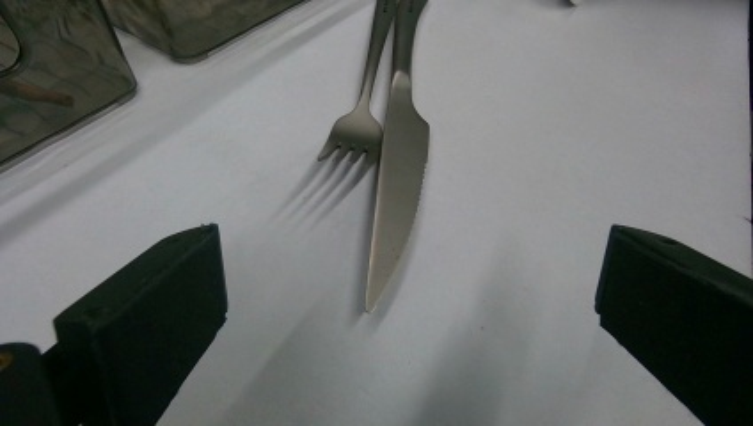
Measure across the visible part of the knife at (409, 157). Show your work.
Physical size ~ 1.9 cm
Edges: (382, 154), (426, 159)
Apparent size = sqrt((426 - 382)**2 + (159 - 154)**2) = 44 px
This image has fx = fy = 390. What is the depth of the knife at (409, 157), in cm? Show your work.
Depth = focal length * physical size / apparent size = 390 * 1.9 / 44 = 16.8 cm
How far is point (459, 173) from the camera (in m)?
0.170
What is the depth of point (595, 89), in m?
0.221
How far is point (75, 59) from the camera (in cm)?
14.9
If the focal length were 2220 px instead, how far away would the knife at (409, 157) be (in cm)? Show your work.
Depth = focal length * physical size / apparent size = 2220 * 1.9 / 44 = 95.9 cm
